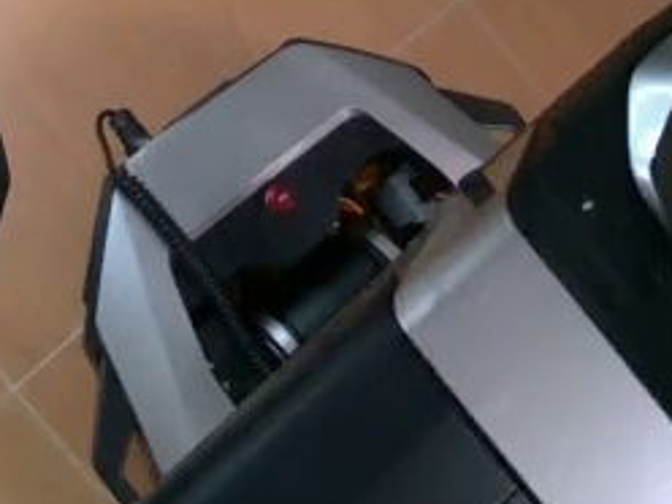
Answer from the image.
**Question:** Tell me the distance between the surface at (510, 82) and the surface at (85, 1).
**Answer:** around 61.5 centimetres

**Question:** Can you tell how far the surface at (28, 275) is from the camera?
**Answer:** around 103.6 centimetres

**Question:** From where the camera sits, does the surface at (510, 82) lie nearer than the surface at (378, 115)?
**Answer:** nope

**Question:** Which one is closer to the lens, the surface at (562, 321) or the surface at (17, 136), in this image?
**Answer:** the surface at (562, 321)

